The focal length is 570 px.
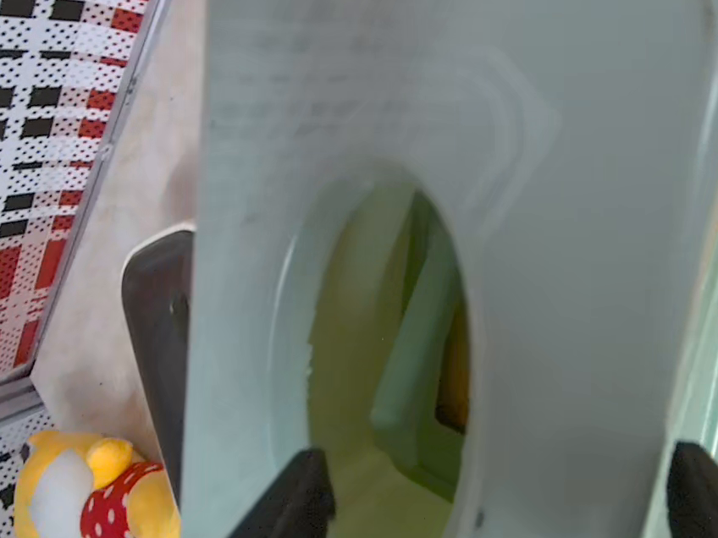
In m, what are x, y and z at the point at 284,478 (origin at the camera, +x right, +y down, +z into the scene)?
(-0.010, 0.029, 0.097)

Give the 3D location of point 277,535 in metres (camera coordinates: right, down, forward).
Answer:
(-0.010, 0.032, 0.088)

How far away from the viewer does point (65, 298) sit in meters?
0.645

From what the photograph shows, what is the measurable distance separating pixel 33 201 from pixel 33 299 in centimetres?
13.1

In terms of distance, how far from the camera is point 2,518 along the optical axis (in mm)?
705

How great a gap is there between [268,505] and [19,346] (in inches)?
28.68

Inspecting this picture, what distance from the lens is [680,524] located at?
85 mm

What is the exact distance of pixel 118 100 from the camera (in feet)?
1.875

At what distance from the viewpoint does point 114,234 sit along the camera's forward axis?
57.1 cm

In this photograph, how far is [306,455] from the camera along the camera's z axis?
10.2 centimetres

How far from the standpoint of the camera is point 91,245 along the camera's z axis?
23.60 inches

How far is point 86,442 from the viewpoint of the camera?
55.8 cm

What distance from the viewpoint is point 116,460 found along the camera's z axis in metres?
0.532

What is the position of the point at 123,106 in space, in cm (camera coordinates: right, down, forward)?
(-20.2, -13.9, 54.7)
